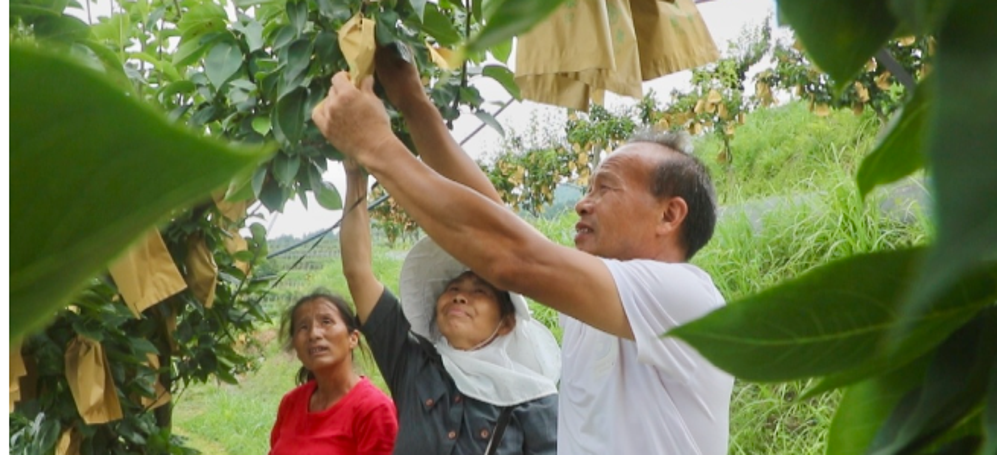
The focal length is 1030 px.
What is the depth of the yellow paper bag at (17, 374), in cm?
138.5
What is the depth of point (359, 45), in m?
1.050
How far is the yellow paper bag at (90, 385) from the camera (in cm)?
149.9
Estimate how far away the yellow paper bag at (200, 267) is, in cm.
164.6
